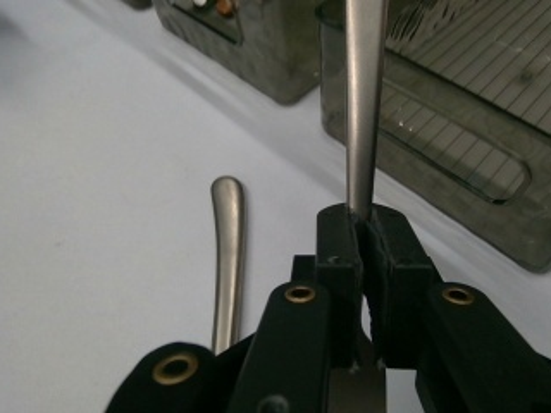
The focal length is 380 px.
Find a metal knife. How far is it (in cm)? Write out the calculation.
Pixel: (229, 250)
Edge pixels: (216, 265), (244, 264)
Size in pixels = sqrt((244 - 216)^2 + (265 - 264)^2) = 28 px
Real size ≈ 1.4 cm
Distance from the camera = focal length * real size / size in pixels = 380 * 1.4 / 28 = 19.0 cm
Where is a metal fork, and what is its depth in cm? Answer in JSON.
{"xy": [364, 88], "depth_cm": 8.4}
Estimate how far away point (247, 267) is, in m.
0.189
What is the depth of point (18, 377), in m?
0.166
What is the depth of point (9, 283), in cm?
19.0
